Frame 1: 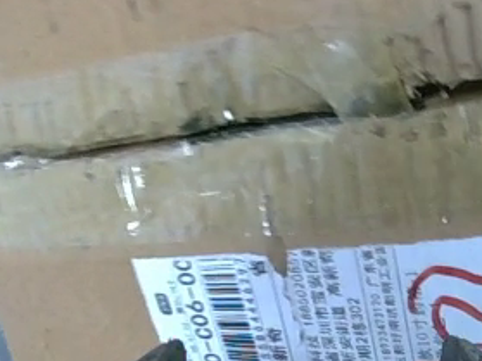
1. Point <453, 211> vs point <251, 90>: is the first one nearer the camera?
Yes.
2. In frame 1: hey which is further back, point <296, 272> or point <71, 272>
I'd go with point <71, 272>.
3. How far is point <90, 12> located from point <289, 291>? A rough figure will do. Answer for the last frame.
Estimated: 10 centimetres.
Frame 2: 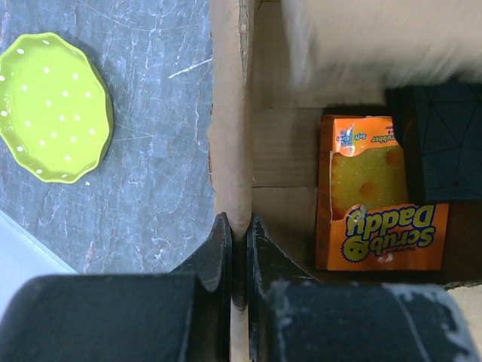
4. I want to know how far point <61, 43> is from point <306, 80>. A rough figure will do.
Around 31 centimetres.
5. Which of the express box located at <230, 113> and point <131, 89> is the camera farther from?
Point <131, 89> is the more distant one.
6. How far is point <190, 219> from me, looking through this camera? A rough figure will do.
Somewhere near 39 centimetres.
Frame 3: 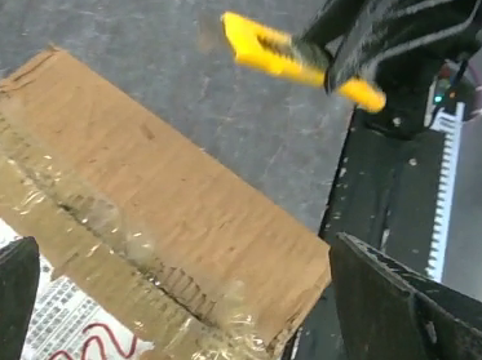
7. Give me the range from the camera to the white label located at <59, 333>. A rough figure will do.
The camera is 27 centimetres from the white label located at <59, 333>.
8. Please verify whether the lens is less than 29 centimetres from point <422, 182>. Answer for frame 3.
No.
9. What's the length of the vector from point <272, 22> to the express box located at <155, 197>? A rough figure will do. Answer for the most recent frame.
Looks like 44 centimetres.
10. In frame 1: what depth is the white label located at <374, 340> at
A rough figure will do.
Approximately 16 centimetres.
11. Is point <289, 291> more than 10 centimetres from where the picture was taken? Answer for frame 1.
Yes.
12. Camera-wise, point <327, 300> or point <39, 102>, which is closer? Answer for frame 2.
point <327, 300>
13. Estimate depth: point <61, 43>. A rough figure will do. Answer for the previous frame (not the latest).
36 centimetres from the camera.
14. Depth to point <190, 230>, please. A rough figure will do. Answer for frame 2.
40 centimetres.
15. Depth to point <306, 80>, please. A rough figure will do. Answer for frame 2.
About 27 centimetres.
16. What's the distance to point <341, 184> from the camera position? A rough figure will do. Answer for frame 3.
Roughly 58 centimetres from the viewpoint.
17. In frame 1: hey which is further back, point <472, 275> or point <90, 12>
Point <90, 12>, I'd say.
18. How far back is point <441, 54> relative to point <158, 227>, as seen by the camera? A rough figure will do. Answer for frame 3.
It's 26 centimetres farther away.
